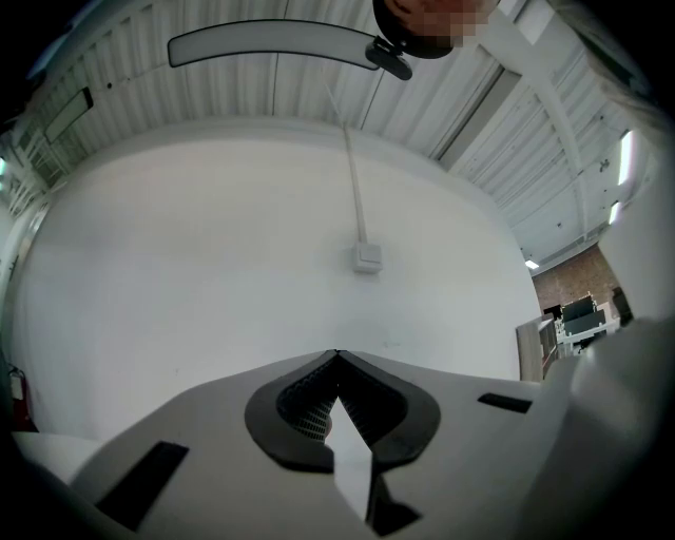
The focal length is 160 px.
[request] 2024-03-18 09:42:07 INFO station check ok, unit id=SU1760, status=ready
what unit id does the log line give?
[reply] the log line gives the unit id as SU1760.
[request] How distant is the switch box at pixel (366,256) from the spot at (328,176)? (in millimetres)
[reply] 444
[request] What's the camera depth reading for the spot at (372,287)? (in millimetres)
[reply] 487
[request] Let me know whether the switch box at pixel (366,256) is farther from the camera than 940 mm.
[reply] no
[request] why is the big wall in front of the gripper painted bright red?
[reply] it isn't red, it's white.
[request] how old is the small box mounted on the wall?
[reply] i can't tell its age from a photo.
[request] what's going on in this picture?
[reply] it's a fisheye view from a gripper with black-and-white jaws facing a plain white wall, with a ribbed white ceiling and some lights above and part of a room off to the right.
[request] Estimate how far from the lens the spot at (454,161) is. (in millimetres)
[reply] 1060
